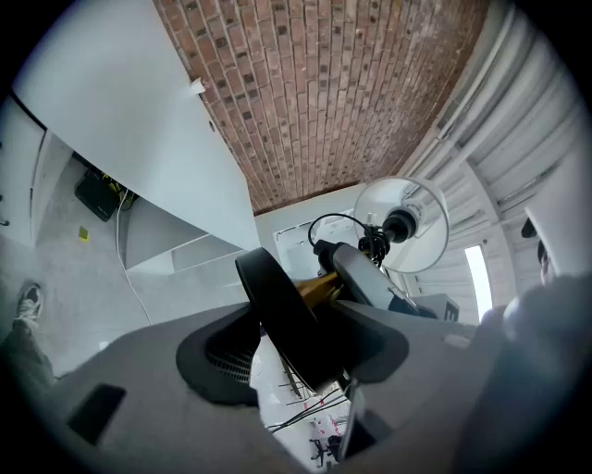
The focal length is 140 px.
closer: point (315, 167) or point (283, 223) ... point (315, 167)
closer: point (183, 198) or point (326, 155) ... point (183, 198)
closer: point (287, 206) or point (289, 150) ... point (289, 150)
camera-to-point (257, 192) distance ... 46.6 inches
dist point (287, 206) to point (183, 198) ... 48.1 inches
